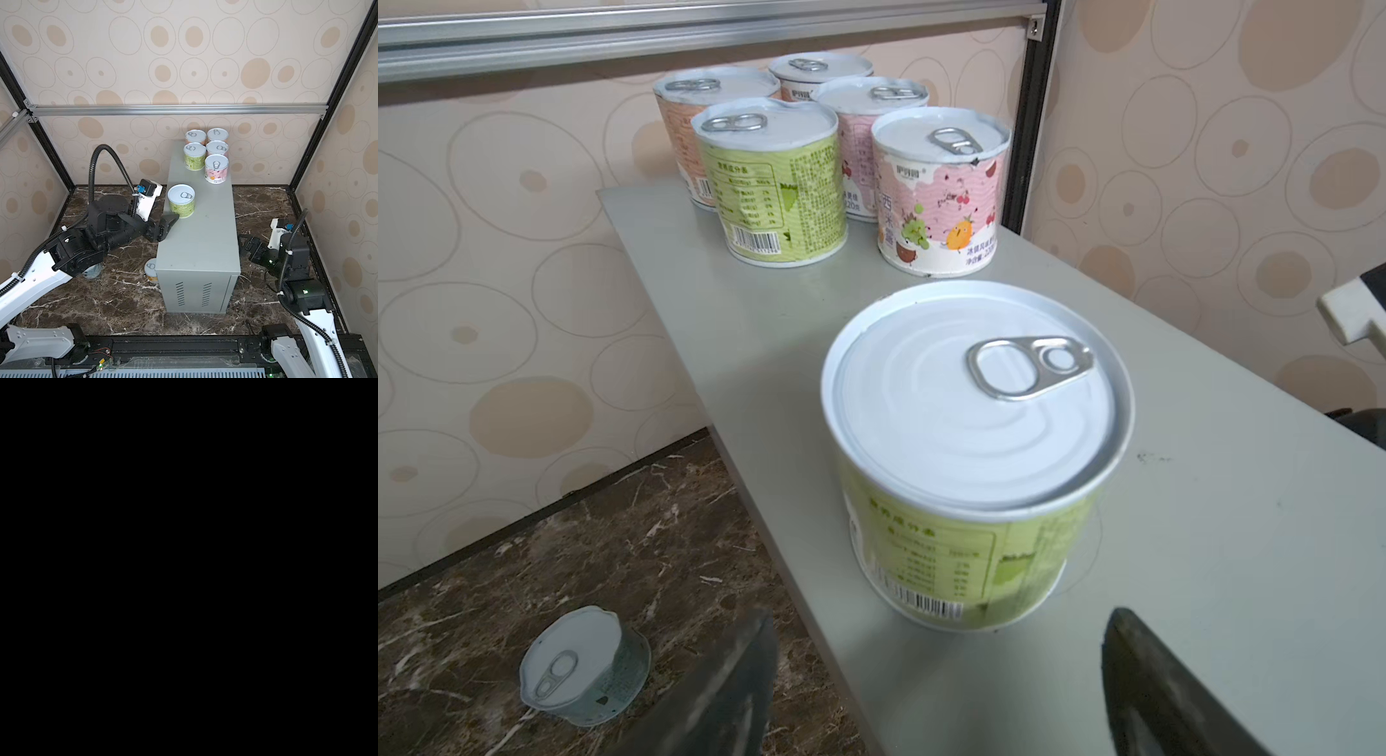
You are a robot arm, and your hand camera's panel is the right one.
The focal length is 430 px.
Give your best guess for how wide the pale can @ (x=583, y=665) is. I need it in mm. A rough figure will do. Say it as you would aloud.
Ninety-seven millimetres.
